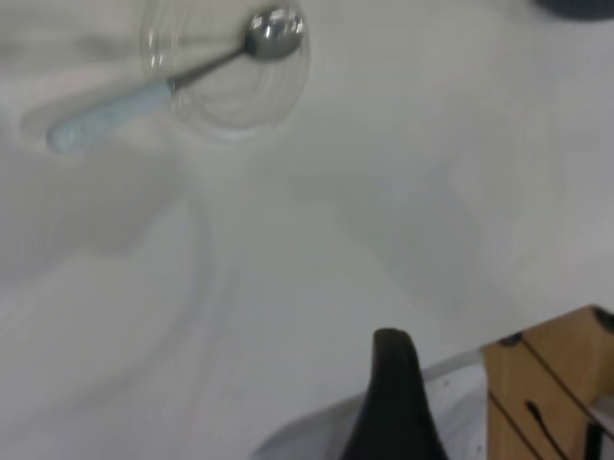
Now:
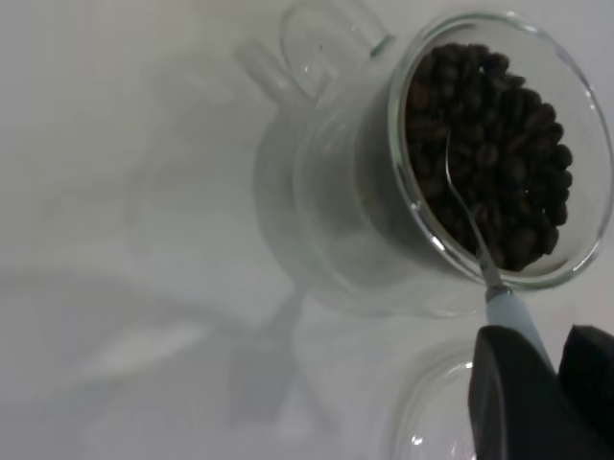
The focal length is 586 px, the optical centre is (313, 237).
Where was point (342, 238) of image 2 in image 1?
out of view
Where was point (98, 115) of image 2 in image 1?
out of view
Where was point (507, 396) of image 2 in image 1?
on the gripper
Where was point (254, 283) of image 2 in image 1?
out of view
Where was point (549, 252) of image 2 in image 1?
out of view
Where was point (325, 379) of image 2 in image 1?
out of view
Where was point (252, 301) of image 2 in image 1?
out of view
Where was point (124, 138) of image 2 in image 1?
out of view
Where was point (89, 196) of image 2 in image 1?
out of view
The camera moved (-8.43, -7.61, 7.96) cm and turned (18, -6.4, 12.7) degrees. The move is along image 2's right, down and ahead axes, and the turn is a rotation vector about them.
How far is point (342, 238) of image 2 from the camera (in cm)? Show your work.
Same point in image 1: out of view, so can't triangulate
Depth ≈ 24.4 cm
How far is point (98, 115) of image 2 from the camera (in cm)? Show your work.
Same point in image 1: out of view, so can't triangulate
Depth ≈ 21.4 cm
